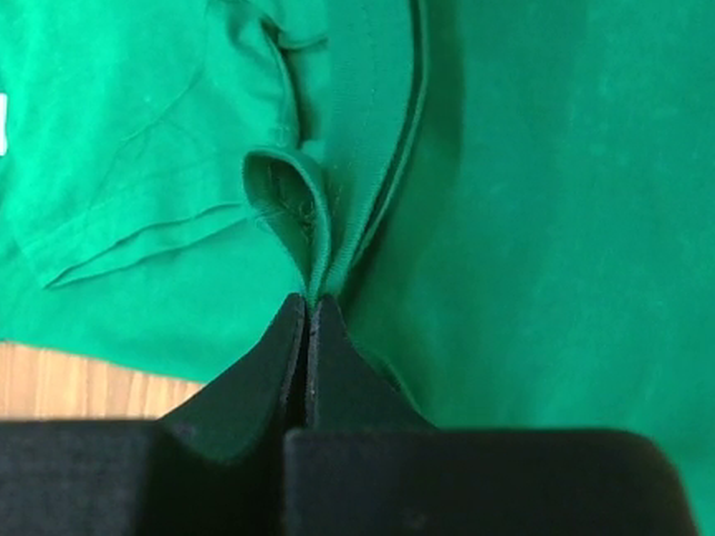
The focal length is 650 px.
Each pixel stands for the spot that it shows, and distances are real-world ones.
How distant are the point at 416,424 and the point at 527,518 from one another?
0.171 feet

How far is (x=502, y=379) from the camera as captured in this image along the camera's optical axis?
194 mm

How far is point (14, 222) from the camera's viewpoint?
0.973 feet

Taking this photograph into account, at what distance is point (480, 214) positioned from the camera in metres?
0.19

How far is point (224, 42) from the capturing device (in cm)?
23.4

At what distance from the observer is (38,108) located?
29.5cm

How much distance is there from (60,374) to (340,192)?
21.3cm

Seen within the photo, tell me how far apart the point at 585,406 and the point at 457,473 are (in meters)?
0.17

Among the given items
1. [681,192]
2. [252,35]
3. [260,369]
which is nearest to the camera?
[260,369]

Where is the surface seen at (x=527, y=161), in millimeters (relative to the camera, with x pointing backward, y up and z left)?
(-185, 31, -48)

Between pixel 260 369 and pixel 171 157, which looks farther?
pixel 171 157

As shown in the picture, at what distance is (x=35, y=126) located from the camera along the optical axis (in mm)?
297

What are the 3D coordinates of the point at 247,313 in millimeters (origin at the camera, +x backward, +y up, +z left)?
(-250, -17, 43)

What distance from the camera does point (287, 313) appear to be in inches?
5.23

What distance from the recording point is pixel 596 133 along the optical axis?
0.578ft

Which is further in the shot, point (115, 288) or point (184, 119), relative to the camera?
point (115, 288)

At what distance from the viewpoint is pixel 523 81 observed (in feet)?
0.60

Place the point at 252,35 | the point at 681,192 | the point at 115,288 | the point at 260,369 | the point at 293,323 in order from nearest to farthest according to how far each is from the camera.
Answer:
the point at 260,369, the point at 293,323, the point at 681,192, the point at 252,35, the point at 115,288

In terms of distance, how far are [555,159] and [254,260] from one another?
119 mm

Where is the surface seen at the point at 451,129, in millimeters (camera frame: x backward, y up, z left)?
(-190, 41, -27)

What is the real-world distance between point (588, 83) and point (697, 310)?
66 millimetres

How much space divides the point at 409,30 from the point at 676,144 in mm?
79

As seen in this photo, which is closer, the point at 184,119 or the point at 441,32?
the point at 441,32
